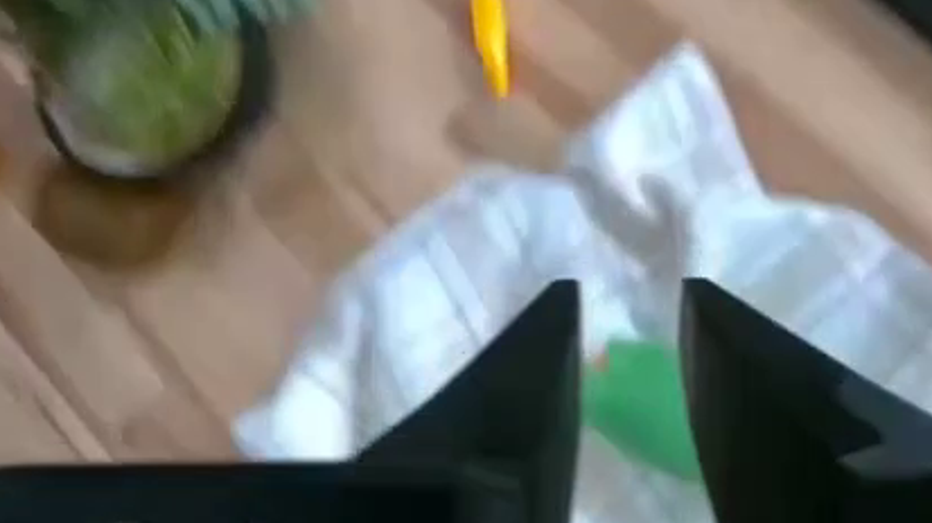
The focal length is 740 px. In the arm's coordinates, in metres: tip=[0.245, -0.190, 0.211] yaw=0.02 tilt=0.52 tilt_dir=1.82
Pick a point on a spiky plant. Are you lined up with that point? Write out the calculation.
Spiky plant: pixel (120, 1)
Spot straight below the gripper: (660, 295)
Offset right in the picture ≈ -0.210 m
Offset up in the picture ≈ 0.116 m
Picture right, in the arm's axes = (cos(yaw), sin(yaw)) = (cos(0.02), sin(0.02)) = (1.000, 0.020)
Picture up, in the arm's axes = (-sin(yaw), cos(yaw)) = (-0.020, 1.000)
Move = offset right * picture right + offset up * picture up = -0.210 * (1.000, 0.020) + 0.116 * (-0.020, 1.000) = (-0.212, 0.112) m
Target = tip + move = (0.245, -0.190) + (-0.212, 0.112) = (0.033, -0.078) m
Length of the move = sqrt((-0.212)^2 + 0.112^2) = 0.240 m
Lined up (within 0.02 m)? 0.240 >= 0.02, so no
